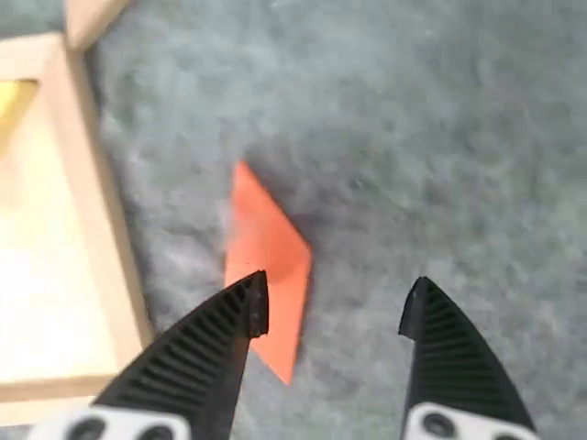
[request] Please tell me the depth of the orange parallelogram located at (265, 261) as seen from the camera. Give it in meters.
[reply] roughly 0.137 meters
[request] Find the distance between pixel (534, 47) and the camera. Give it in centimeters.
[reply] roughly 11.6 centimeters
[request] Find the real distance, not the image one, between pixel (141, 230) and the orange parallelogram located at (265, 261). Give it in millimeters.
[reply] roughly 42 millimeters
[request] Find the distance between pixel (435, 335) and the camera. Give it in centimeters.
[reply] roughly 9.8 centimeters
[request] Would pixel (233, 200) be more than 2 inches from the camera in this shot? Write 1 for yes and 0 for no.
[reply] 1
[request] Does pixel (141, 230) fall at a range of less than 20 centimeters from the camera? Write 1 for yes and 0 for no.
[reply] 1
